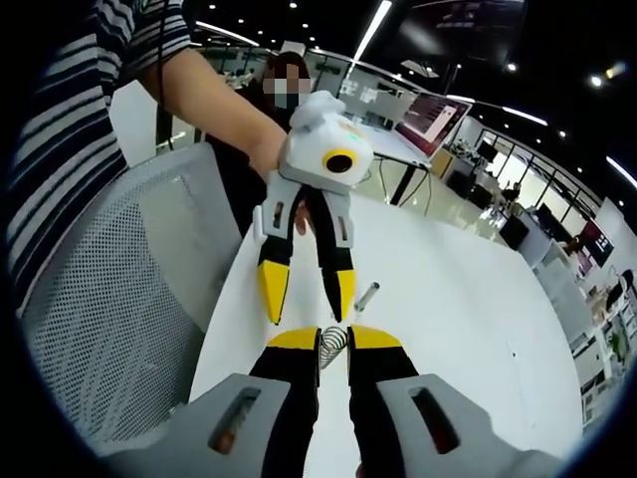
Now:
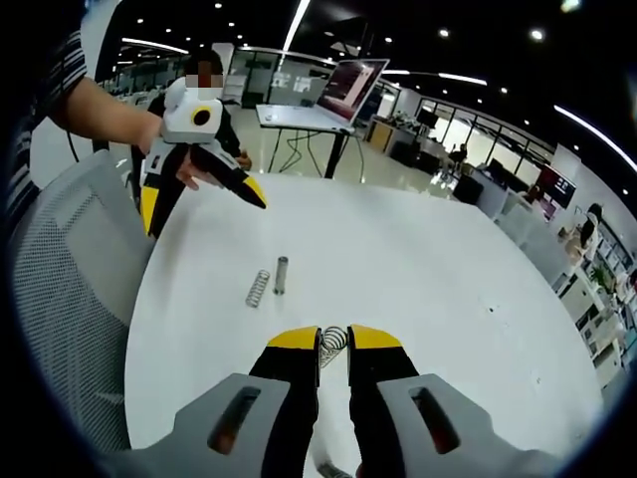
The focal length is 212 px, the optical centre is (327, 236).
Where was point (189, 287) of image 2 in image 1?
hidden
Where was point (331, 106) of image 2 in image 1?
[412, 137]
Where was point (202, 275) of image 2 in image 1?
[293, 282]
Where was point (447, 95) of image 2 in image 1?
[508, 129]
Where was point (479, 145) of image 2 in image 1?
[532, 187]
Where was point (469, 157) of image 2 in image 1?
[520, 198]
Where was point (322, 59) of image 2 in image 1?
[392, 74]
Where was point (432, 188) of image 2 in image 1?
[480, 223]
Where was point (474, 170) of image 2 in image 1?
[523, 212]
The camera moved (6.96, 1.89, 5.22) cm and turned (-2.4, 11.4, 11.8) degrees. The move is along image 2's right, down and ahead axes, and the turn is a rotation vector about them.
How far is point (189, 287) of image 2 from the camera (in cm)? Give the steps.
In image 1: hidden, so can't triangulate
Estimated depth ≈ 22.2 cm
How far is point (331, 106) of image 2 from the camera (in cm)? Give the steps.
In image 1: (412, 137)
Lens distortion: too large to triangulate
Estimated depth ≈ 62.5 cm
